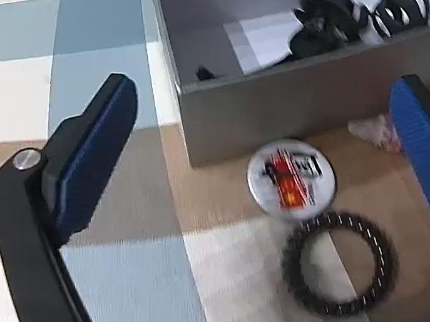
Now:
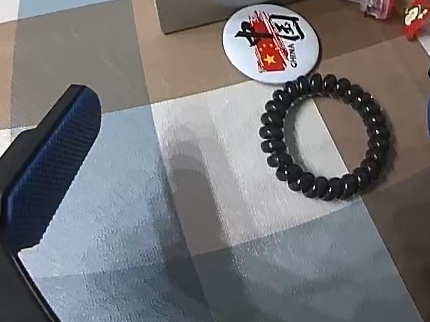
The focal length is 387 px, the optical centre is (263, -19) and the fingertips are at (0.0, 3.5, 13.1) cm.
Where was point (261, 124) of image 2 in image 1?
[281, 257]
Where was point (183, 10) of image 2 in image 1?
[211, 149]
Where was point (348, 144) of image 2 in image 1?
[357, 270]
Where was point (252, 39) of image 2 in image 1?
[274, 178]
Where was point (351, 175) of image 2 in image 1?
[358, 298]
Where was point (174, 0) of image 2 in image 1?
[203, 144]
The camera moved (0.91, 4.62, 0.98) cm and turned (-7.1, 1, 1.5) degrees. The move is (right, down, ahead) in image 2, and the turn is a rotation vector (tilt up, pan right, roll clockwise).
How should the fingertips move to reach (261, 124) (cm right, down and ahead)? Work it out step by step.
In image 1: (281, 257)
Lens distortion: too large to triangulate
Estimated depth ≈ 14.2 cm
Right of the camera ≈ -0.1 cm
Down from the camera ≈ 5.5 cm
From the fingertips = (right, down, depth) − fingertips = (-0.1, 5.5, 14.2) − (0.0, 3.5, 13.1) = (-0.1, 2.0, 1.1) cm
Is that point where the fingertips would close? no
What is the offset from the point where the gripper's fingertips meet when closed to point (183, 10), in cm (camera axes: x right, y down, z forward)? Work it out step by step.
In image 1: (211, 149)
Lens distortion: too large to triangulate
Estimated depth ≈ 16.5 cm
Right of the camera = (x − centre x) × depth / focal length = (183 − 263) × 16.5 / 387 = -3.4 cm
Down from the camera = (y − centre y) × depth / focal length = (10 − (-19)) × 16.5 / 387 = 1.2 cm
From the fingertips = (right, down, depth) − fingertips = (-3.4, 1.2, 16.5) − (0.0, 3.5, 13.1) = (-3.4, -2.3, 3.4) cm
Is that point where the fingertips would close? no
